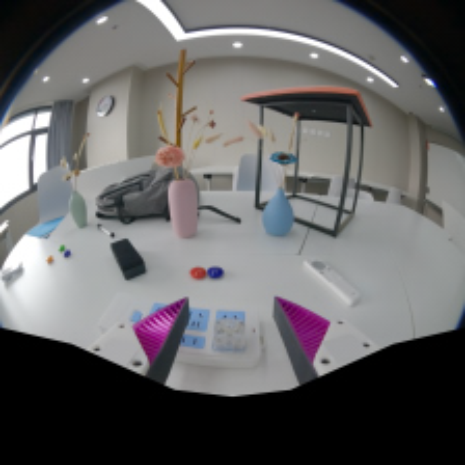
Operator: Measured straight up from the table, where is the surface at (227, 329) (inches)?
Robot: 1.9in
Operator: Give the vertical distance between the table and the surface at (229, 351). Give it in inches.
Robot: 1.3in
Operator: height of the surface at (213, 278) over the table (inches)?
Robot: 0.0in
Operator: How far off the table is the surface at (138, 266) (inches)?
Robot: 1.0in
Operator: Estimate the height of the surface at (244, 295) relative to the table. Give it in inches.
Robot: 0.0in
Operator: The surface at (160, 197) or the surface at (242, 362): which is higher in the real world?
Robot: The surface at (160, 197)
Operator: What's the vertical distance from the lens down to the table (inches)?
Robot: 8.8in
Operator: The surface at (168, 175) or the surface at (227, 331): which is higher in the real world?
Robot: The surface at (168, 175)
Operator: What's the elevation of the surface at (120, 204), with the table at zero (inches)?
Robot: 2.9in
